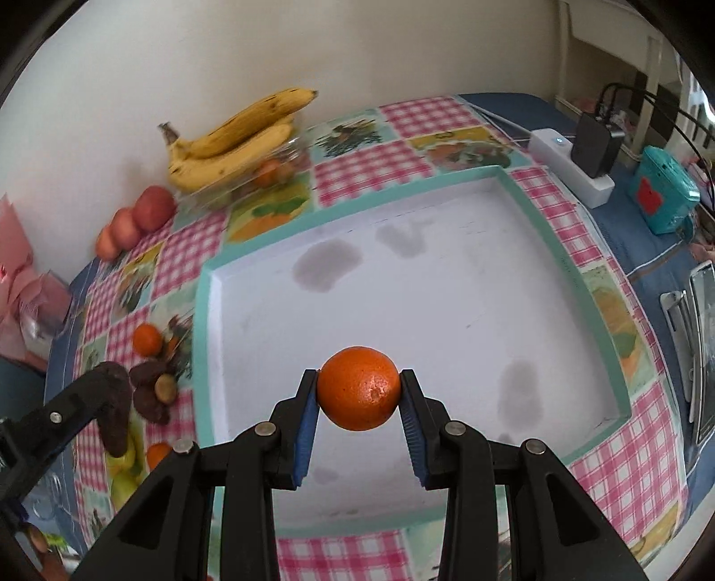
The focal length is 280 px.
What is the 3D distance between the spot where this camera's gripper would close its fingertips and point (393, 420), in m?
0.060

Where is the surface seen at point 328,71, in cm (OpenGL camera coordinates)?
(-4.3, 36.3, -30.6)

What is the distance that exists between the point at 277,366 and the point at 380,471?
110mm

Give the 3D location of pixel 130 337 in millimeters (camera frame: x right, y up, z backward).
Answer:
(-305, -41, -275)

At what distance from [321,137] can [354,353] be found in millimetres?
372

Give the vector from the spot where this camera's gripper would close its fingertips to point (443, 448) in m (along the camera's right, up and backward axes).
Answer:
(0.025, -0.005, 0.059)

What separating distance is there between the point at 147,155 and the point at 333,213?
42.0 centimetres

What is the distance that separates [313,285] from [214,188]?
18.8 cm

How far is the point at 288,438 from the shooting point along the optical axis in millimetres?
72

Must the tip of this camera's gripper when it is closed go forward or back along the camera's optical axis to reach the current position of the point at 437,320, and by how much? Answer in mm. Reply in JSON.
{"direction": "forward", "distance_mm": 61}

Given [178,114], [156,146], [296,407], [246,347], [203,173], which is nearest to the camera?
[296,407]

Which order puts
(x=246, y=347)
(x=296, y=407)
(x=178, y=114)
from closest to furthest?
(x=296, y=407)
(x=246, y=347)
(x=178, y=114)

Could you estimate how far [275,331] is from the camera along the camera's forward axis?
217 mm

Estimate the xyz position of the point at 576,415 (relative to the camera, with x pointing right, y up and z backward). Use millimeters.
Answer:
(155, -77, -135)

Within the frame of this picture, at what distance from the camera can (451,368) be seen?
17.4 centimetres

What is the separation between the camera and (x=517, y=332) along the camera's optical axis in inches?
6.76

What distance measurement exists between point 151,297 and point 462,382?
1.204ft

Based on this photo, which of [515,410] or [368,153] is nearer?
[515,410]

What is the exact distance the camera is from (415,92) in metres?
0.350

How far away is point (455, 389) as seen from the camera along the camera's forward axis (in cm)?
16.8

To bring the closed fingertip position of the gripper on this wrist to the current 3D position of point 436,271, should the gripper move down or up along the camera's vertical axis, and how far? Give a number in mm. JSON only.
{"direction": "up", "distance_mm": 64}

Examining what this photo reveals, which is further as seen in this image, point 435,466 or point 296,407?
point 296,407

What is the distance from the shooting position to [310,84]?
12.56 inches

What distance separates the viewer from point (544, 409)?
14.5cm

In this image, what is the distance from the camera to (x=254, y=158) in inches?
10.57

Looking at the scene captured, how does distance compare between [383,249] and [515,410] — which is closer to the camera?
[515,410]
